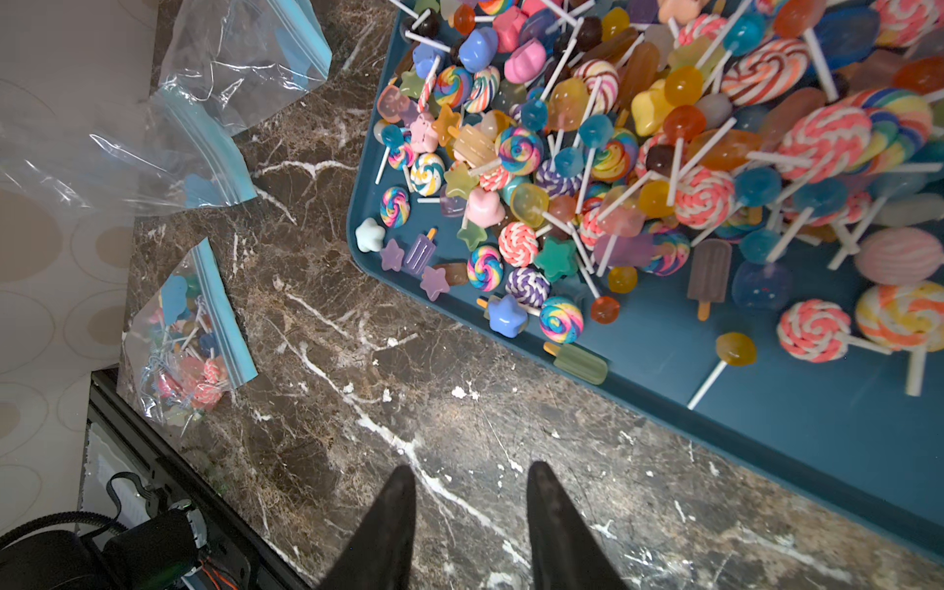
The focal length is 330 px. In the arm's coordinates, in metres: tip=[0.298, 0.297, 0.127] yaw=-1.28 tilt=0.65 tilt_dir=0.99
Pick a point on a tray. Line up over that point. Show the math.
Tray: pixel (766, 409)
Spot straight below the gripper: (555, 386)
Gap right in the image ~ 0.098 m
Gap up in the image ~ 0.002 m
Image right, in the arm's axes = (cos(yaw), sin(yaw)) = (cos(-1.28), sin(-1.28)) = (0.287, -0.958)
Image up, in the arm's axes = (-sin(yaw), cos(yaw)) = (0.958, 0.287)
Move = gap right * image right + gap up * image up = 0.098 * (0.287, -0.958) + 0.002 * (0.958, 0.287) = (0.030, -0.093) m
New position = tip + move = (0.298, 0.297) + (0.030, -0.093) = (0.328, 0.204) m
Distance to move = sqrt(0.030**2 + (-0.093)**2) = 0.098 m
Lined up before moving (within 0.02 m)? 0.098 >= 0.02, so no
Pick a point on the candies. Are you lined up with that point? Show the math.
Candies: pixel (638, 153)
Spot straight below the gripper: (555, 386)
Gap right in the image ~ 0.044 m
Gap up in the image ~ 0.112 m
Image right, in the arm's axes = (cos(yaw), sin(yaw)) = (cos(-1.28), sin(-1.28)) = (0.287, -0.958)
Image up, in the arm's axes = (-sin(yaw), cos(yaw)) = (0.958, 0.287)
Move = gap right * image right + gap up * image up = 0.044 * (0.287, -0.958) + 0.112 * (0.958, 0.287) = (0.120, -0.010) m
New position = tip + move = (0.298, 0.297) + (0.120, -0.010) = (0.418, 0.287) m
Distance to move = sqrt(0.120**2 + (-0.010)**2) = 0.120 m
Lined up (within 0.02 m)? 0.120 >= 0.02, so no
